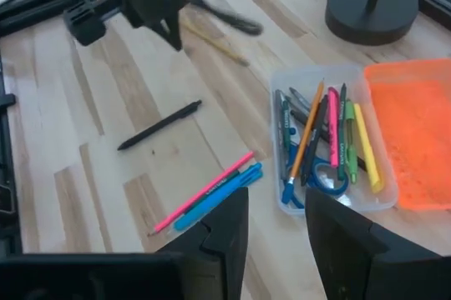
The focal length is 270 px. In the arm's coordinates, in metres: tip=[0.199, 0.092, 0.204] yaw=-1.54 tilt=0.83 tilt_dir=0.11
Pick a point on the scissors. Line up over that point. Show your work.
Scissors: pixel (322, 178)
Where the gripper would land: (277, 256)
Offset right in the image ≈ 0.061 m
Offset up in the image ≈ 0.092 m
Image right, in the arm's axes = (cos(yaw), sin(yaw)) = (cos(-1.54), sin(-1.54)) = (0.031, -1.000)
Image up, in the arm's axes = (-sin(yaw), cos(yaw)) = (1.000, 0.031)
Move = offset right × image right + offset up × image up = 0.061 × (0.031, -1.000) + 0.092 × (1.000, 0.031) = (0.094, -0.058) m
Goal = tip + move = (0.199, 0.092) + (0.094, -0.058) = (0.293, 0.034) m
Length of the move = √(0.094² + (-0.058)²) = 0.110 m
Lined up to begin with (within 0.02 m)? 0.110 ≥ 0.02, so no
